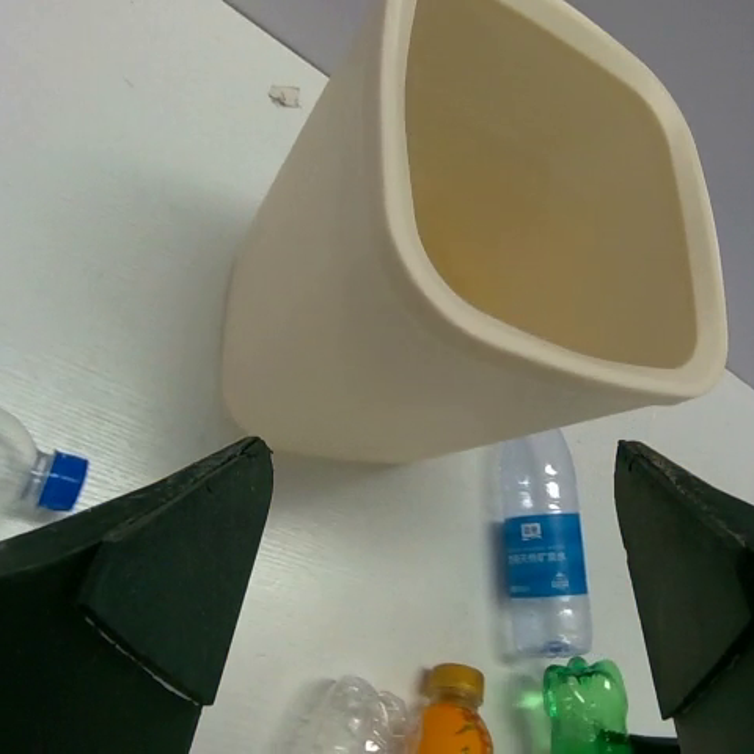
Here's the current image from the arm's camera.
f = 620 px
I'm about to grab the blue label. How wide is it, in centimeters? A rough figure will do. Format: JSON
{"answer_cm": 6}
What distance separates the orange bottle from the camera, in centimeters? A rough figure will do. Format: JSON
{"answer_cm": 40}
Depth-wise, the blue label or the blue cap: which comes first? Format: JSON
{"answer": "blue cap"}
